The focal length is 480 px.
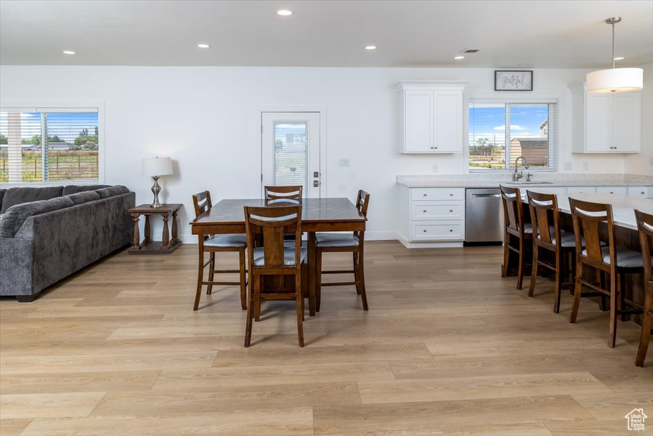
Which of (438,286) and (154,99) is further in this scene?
(154,99)

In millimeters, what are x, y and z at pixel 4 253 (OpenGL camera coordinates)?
(-2641, -293, -3910)

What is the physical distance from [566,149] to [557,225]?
3931 mm

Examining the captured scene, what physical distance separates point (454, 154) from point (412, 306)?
356cm

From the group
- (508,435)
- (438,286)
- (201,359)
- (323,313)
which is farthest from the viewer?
(438,286)

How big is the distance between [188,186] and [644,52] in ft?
19.8

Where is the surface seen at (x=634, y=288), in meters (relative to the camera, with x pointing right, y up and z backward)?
(2.18, -0.50, -3.38)

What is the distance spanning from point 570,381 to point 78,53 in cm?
593

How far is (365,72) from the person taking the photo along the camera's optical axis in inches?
260

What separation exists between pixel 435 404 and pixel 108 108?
5938mm

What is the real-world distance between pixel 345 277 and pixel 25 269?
9.16 feet

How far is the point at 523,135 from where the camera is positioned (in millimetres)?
6973

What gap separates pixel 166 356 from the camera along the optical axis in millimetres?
2869

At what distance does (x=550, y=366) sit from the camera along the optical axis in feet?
8.78

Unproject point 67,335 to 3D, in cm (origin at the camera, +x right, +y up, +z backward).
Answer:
(-175, -79, -323)

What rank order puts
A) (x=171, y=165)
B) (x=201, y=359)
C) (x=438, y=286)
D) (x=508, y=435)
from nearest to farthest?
(x=508, y=435) → (x=201, y=359) → (x=438, y=286) → (x=171, y=165)

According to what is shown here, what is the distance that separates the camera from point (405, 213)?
6.43 m

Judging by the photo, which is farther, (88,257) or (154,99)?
(154,99)

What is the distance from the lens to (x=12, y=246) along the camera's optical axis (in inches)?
154

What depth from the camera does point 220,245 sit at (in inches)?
145

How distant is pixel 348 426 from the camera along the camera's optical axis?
6.89ft

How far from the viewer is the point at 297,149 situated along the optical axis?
6.67 m

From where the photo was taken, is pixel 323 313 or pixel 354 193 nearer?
pixel 323 313
